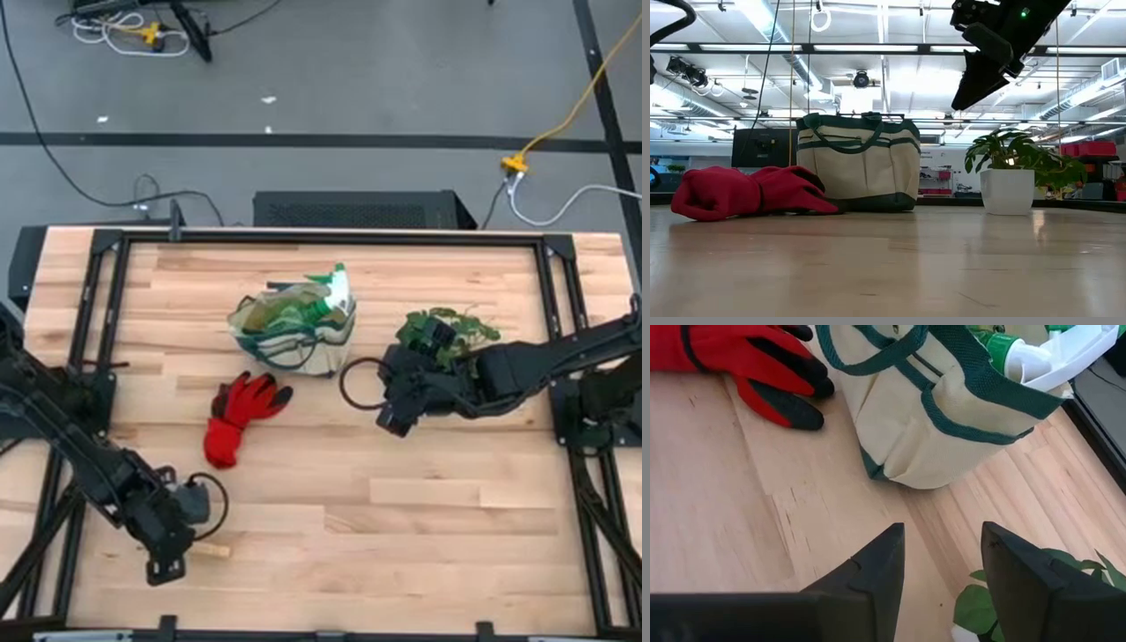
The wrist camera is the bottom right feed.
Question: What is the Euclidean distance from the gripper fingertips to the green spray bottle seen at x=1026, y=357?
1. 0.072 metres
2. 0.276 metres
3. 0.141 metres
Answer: 3

